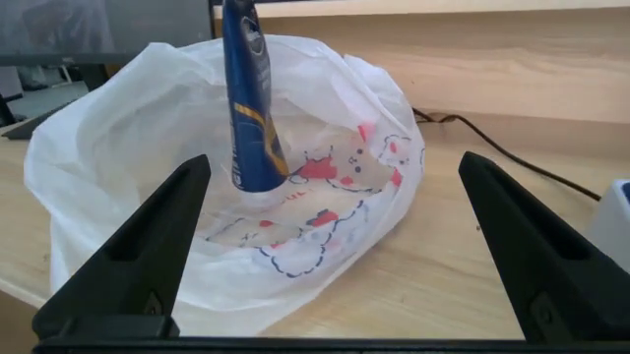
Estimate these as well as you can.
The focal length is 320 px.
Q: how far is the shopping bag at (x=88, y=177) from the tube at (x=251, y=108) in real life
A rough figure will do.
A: approximately 14 cm
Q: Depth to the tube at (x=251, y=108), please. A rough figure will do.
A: approximately 26 cm
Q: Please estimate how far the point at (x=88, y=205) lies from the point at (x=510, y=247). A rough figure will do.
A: approximately 27 cm
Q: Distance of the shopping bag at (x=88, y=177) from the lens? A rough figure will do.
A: approximately 26 cm
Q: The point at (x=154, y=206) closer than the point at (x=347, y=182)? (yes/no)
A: yes
